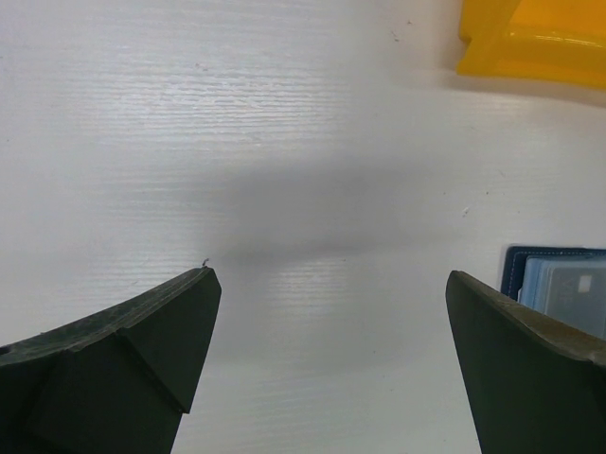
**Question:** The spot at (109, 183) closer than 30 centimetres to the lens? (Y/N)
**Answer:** Y

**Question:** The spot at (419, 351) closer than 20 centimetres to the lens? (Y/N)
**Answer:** N

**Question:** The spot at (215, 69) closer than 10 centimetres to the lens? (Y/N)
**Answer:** N

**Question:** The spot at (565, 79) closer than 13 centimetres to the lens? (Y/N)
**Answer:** N

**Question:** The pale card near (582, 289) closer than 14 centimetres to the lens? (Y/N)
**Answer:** N

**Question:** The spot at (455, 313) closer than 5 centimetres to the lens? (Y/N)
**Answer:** N

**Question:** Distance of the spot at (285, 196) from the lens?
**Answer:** 22.9 centimetres

